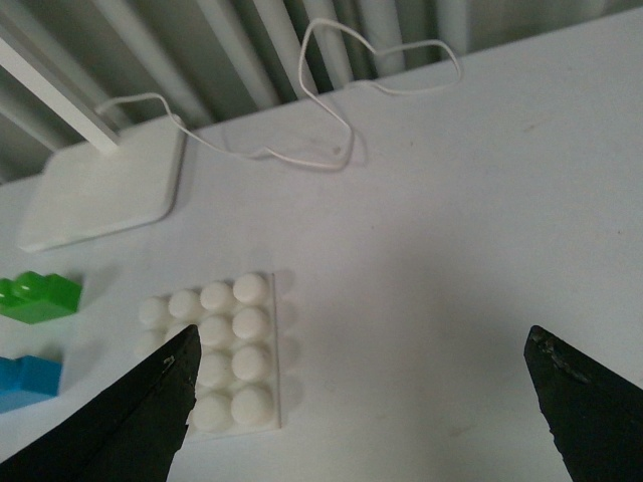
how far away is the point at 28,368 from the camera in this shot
35.0 cm

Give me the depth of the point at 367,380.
29.0 cm

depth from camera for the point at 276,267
36.3 cm

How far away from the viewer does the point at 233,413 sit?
28.3 cm

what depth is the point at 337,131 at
42.7 cm

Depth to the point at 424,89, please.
41.8 cm

